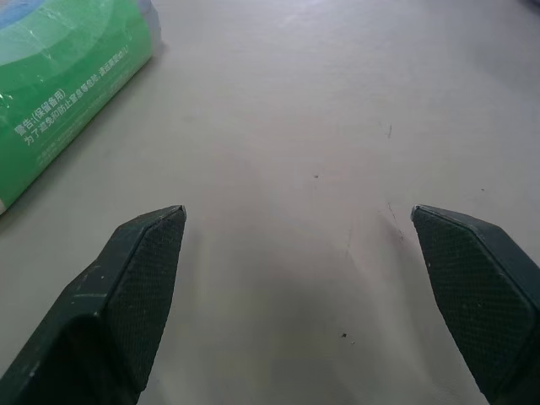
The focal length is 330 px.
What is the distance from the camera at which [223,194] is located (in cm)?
13.3

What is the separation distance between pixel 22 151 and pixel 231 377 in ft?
0.39

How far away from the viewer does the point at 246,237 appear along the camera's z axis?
0.395 ft

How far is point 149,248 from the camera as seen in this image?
0.07m

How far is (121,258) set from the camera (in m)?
0.07

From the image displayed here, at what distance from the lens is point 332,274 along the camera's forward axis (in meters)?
0.11

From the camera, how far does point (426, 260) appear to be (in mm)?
92

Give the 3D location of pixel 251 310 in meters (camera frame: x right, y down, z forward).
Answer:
(-0.006, 0.033, 0.104)

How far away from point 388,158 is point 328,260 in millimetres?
54

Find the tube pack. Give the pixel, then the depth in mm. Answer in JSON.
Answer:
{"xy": [59, 93], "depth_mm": 140}

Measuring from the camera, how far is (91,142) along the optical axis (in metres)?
0.16

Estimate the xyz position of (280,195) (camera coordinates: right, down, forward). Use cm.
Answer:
(0.4, -0.4, 13.1)

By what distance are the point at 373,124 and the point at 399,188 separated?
0.126ft

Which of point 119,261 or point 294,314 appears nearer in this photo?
point 119,261

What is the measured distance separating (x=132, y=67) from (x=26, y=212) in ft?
0.31

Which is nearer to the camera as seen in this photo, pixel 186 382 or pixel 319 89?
pixel 186 382

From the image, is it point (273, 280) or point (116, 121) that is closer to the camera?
point (273, 280)

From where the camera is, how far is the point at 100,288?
5.9 cm
